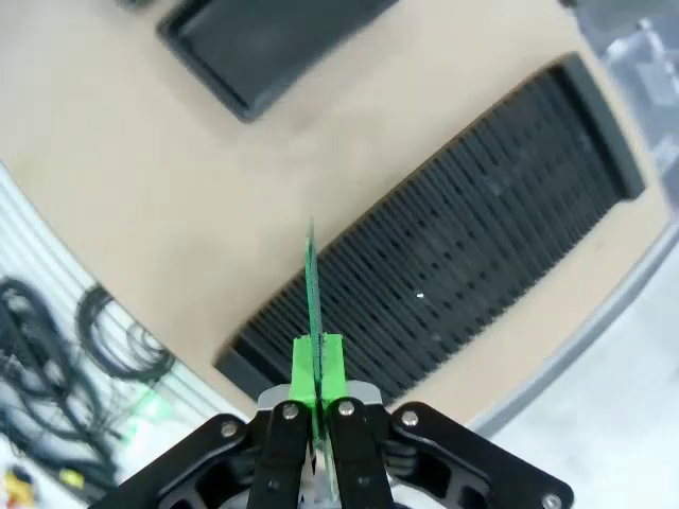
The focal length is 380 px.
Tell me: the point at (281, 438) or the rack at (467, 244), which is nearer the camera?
point at (281, 438)
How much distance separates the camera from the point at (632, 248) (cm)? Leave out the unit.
40.4
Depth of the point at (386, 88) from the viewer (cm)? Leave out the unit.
33.4
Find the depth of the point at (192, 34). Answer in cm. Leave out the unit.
30.1
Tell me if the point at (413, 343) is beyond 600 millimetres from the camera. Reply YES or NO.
NO
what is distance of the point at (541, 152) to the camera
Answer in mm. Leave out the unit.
339
